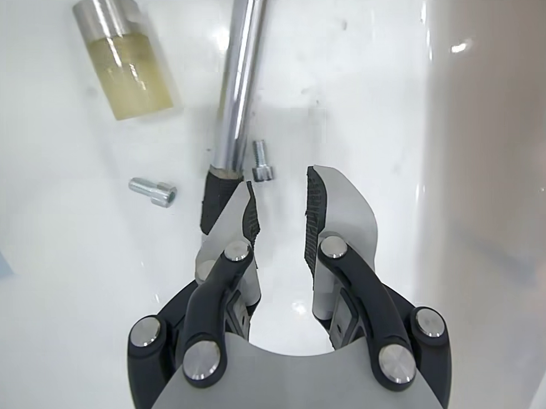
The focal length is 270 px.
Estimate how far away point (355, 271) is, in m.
0.076
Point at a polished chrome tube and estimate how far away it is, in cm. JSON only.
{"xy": [242, 71], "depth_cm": 12.8}
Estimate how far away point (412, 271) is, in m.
0.194
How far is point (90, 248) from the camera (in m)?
0.148
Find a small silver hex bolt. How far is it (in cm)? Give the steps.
Position in the image: (263, 162)
Edges: (258, 140), (264, 181)
Size in pixels = sqrt((264 - 258)^2 + (181 - 140)^2) = 41 px
Actual size ≈ 2.3 cm
Distance = focal length * actual size / size in pixels = 270 * 2.3 / 41 = 15.1 cm
